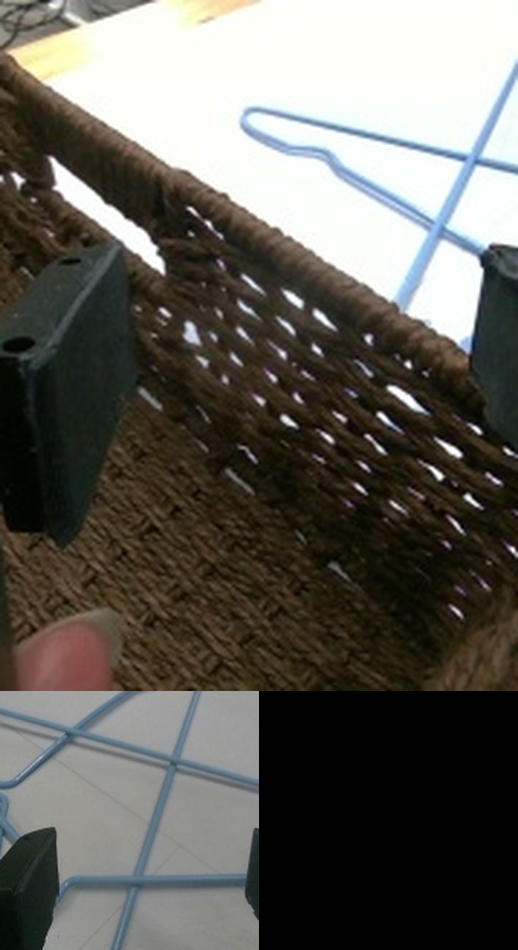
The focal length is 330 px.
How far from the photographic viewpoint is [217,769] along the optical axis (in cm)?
21.3

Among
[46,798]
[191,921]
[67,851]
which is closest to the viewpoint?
[191,921]

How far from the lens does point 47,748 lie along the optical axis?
0.776 feet

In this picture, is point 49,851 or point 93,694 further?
point 93,694

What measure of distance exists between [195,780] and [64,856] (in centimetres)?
9.4

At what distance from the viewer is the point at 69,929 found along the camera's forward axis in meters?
0.159

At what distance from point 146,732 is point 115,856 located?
10.3 cm

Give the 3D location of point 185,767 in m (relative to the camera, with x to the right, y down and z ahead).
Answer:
(0.036, -0.034, 0.218)

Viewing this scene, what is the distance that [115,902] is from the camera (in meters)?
0.167

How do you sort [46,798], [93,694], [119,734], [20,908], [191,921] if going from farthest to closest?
[93,694] > [119,734] > [46,798] > [191,921] > [20,908]

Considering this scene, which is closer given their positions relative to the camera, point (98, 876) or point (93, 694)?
point (98, 876)

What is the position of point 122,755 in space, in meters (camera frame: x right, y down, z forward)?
(-0.005, -0.044, 0.228)

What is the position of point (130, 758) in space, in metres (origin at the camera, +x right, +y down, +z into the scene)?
(0.000, -0.041, 0.226)

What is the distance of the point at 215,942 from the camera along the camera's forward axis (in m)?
0.152

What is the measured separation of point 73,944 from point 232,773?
138 millimetres

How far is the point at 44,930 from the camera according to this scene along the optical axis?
82 millimetres

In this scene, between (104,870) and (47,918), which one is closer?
(47,918)

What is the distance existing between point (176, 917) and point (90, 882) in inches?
1.85

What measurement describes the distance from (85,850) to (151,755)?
8.2cm

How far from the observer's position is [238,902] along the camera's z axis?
0.537 feet

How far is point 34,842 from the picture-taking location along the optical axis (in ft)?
0.293

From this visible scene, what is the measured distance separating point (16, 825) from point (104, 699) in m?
0.129

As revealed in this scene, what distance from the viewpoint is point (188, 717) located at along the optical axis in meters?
0.246
